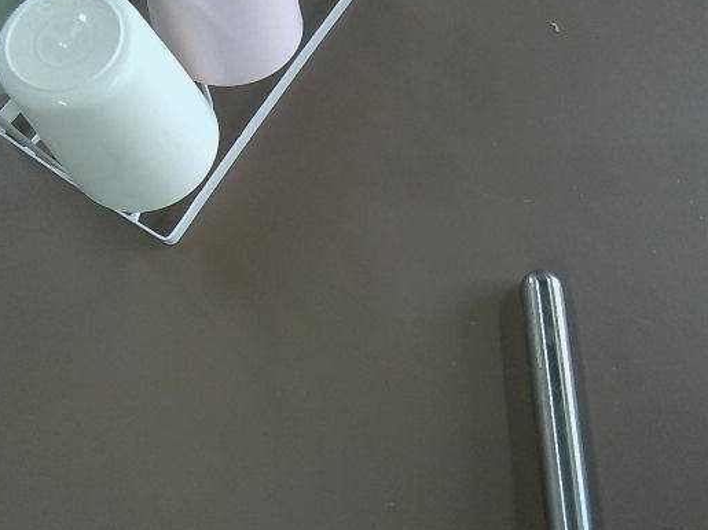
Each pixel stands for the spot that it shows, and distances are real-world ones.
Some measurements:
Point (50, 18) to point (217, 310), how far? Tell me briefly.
I get 19 centimeters.
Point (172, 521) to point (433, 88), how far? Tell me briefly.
I get 30 centimeters.
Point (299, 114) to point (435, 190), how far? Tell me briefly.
I get 10 centimeters.
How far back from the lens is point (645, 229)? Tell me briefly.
The depth is 40 centimeters.
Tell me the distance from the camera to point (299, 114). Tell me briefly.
Somewhere near 40 centimeters.
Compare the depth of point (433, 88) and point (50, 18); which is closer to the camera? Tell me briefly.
point (50, 18)
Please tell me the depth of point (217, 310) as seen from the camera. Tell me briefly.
Around 38 centimeters.
